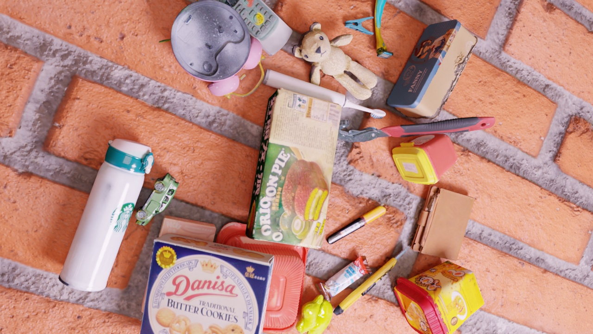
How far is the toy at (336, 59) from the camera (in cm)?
71.0
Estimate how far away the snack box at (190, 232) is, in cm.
68.9
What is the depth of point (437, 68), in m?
0.717
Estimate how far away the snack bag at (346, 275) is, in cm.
77.5
